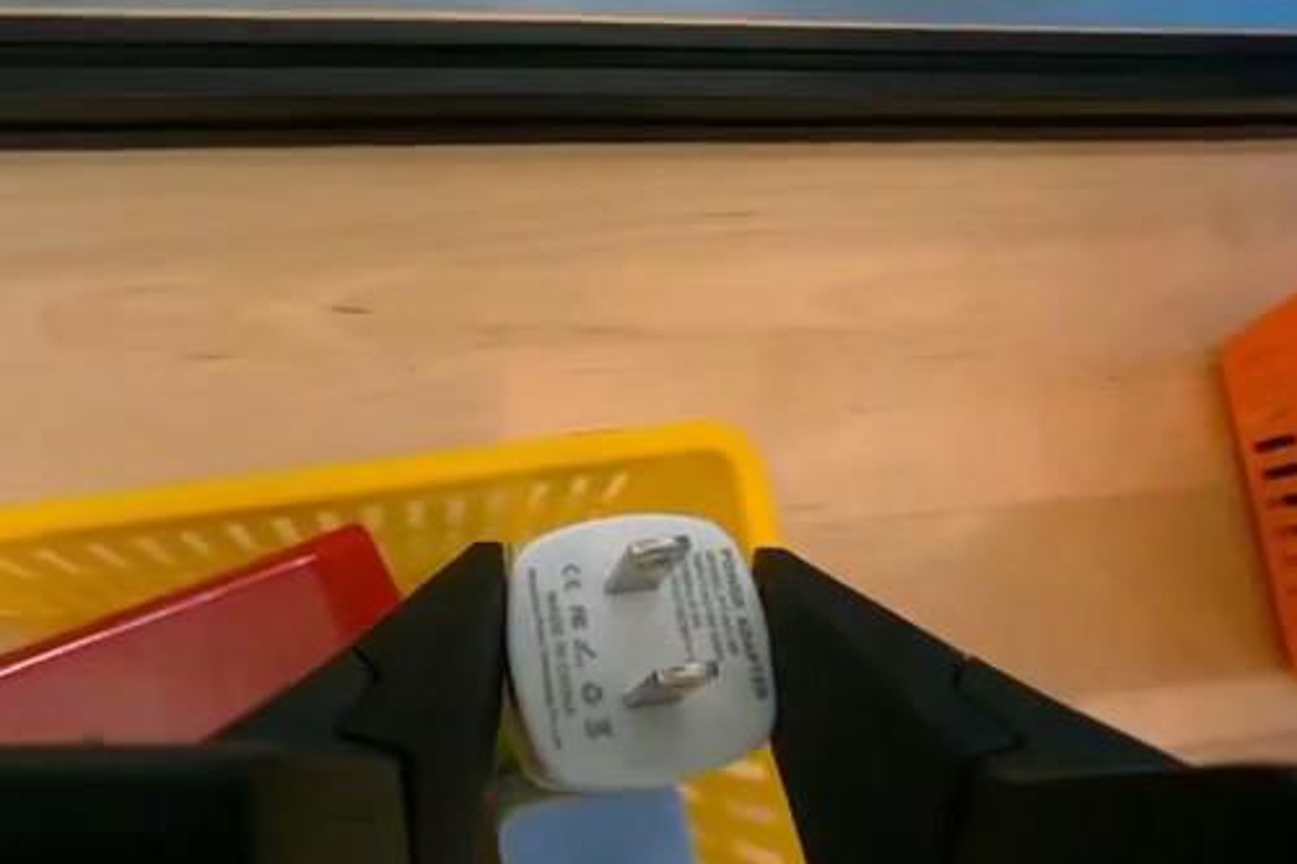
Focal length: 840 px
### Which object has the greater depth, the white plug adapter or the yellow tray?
the yellow tray

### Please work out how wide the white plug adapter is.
around 0.028 meters

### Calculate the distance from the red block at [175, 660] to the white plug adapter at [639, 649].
around 0.061 meters

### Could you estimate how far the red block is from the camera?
around 0.107 meters

